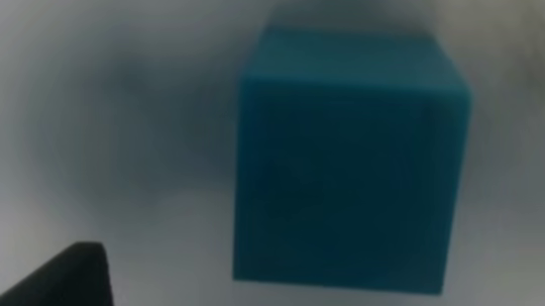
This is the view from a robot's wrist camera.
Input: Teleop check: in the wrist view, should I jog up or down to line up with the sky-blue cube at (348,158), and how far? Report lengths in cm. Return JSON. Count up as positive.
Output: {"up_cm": 2.6}
